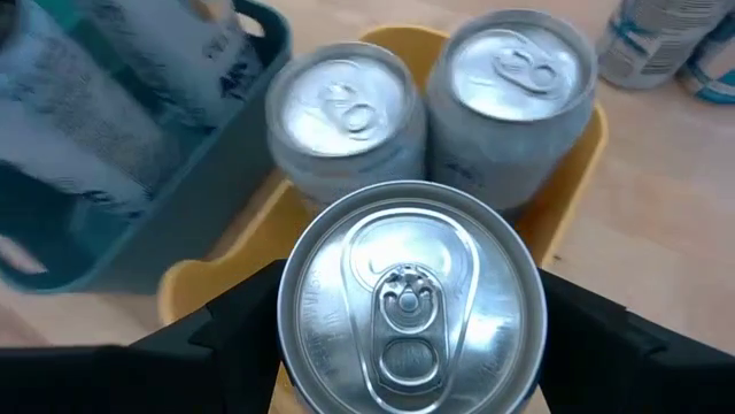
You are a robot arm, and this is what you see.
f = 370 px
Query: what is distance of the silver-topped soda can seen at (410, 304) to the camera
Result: Relative to the camera, the silver-topped soda can seen at (410, 304) sits at a depth of 3.1 inches.
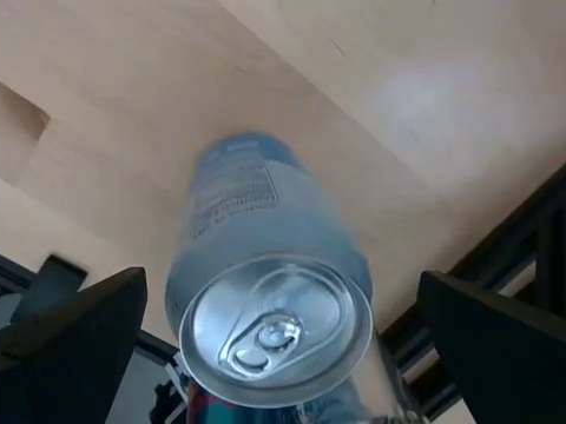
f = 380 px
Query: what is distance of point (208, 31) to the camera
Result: Relative to the camera, point (208, 31) sits at a depth of 7.2 inches.
